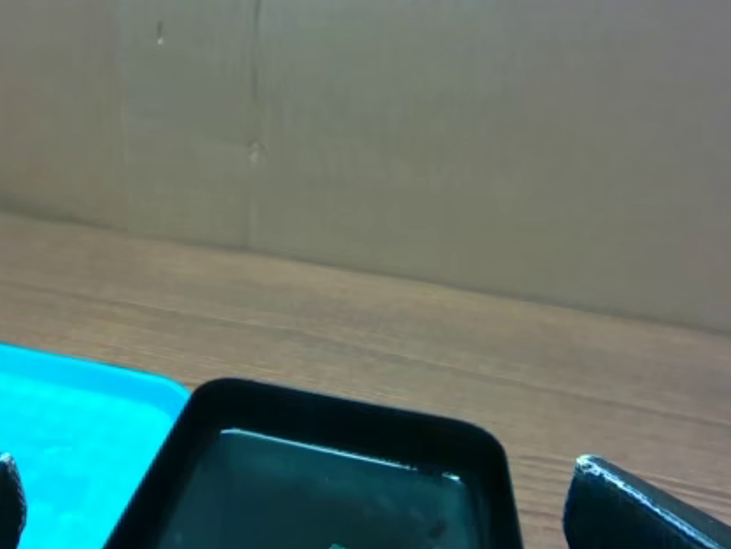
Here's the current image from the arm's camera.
In this image, which is closer: the spot at pixel x=605, y=158 or the spot at pixel x=179, y=339? The spot at pixel x=179, y=339, by the look of it.
14 inches: is the spot at pixel x=411, y=379 farther than that from the camera? Yep.
Distance, the spot at pixel x=37, y=507 to the spot at pixel x=179, y=339? Straight line: 7.6 inches.
Please compute the straight-line distance between the spot at pixel x=411, y=379 and the spot at pixel x=672, y=220. Best guess: 12.7 inches.
Looking at this photo, what's the depth of the spot at pixel x=37, y=507? It's about 11.2 inches away.
Say the depth of the spot at pixel x=35, y=57. 22.6 inches from the camera.
Along the viewing direction, how far away is the spot at pixel x=672, y=220? 23.5 inches from the camera.
